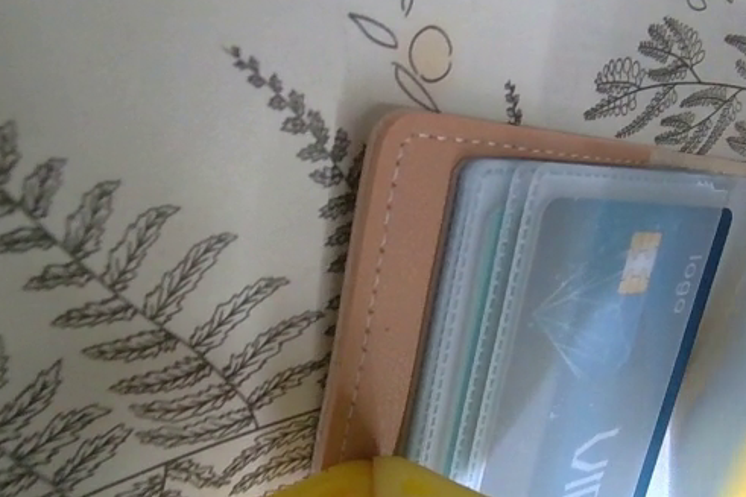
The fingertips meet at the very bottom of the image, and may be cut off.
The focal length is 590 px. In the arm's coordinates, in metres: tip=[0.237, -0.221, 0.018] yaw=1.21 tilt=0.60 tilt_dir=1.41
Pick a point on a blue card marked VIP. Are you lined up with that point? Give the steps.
Blue card marked VIP: at (617, 333)
Going straight down, the gripper lands at: (358, 473)
Offset right in the picture ≈ 0.055 m
Offset up in the picture ≈ 0.012 m
Picture right, in the arm's axes = (cos(yaw), sin(yaw)) = (cos(1.21), sin(1.21)) = (0.353, 0.936)
Picture up, in the arm's axes = (-sin(yaw), cos(yaw)) = (-0.936, 0.353)
Move = offset right × picture right + offset up × picture up = 0.055 × (0.353, 0.936) + 0.012 × (-0.936, 0.353) = (0.008, 0.056) m
Target = tip + move = (0.237, -0.221) + (0.008, 0.056) = (0.245, -0.165) m
Length of the move = √(0.008² + 0.056²) = 0.057 m
Lined up (within 0.02 m)? 0.057 ≥ 0.02, so no
